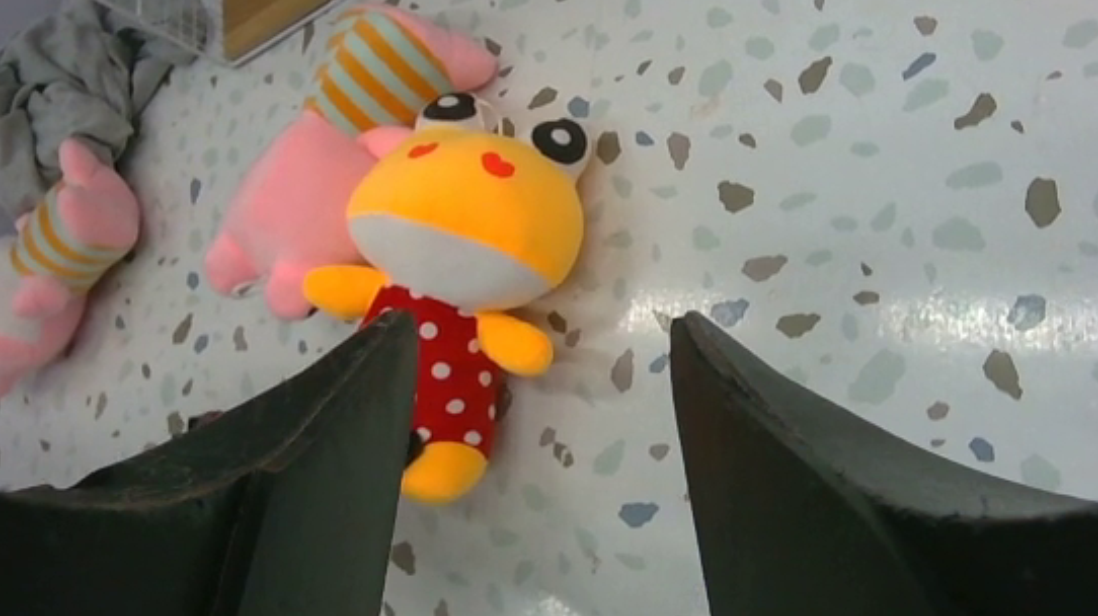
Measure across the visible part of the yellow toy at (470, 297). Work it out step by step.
True size ≈ 10.6 cm
Endpoints: (351, 234), (549, 340)
Size in pixels = √((549 − 351)² + (340 − 234)²) = 225 px
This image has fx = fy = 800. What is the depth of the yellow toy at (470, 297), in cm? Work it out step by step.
Distance from the camera = focal length × true size ÷ size in pixels = 800 × 10.6 ÷ 225 = 37.7 cm
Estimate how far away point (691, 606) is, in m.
0.347
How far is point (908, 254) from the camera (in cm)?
33.9
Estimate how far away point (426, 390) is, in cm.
36.5
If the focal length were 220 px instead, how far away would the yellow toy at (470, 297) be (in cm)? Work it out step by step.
Distance from the camera = focal length × true size ÷ size in pixels = 220 × 10.6 ÷ 225 = 10.4 cm
